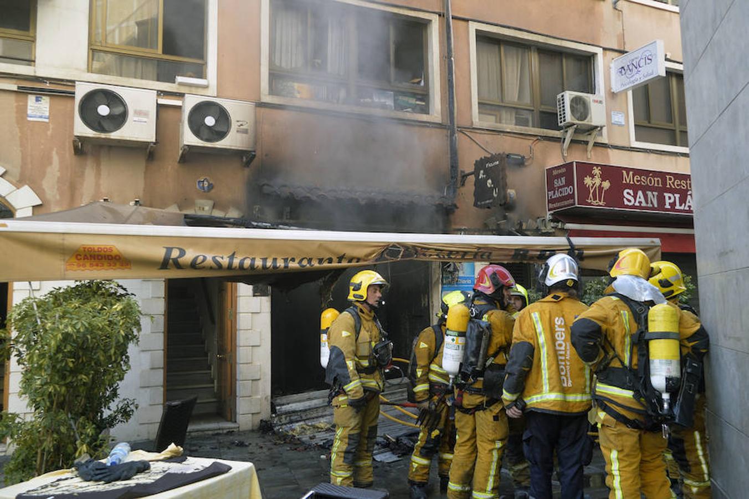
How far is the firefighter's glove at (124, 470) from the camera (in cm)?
297.7
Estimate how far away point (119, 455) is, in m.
3.178
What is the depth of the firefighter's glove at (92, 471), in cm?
300.6
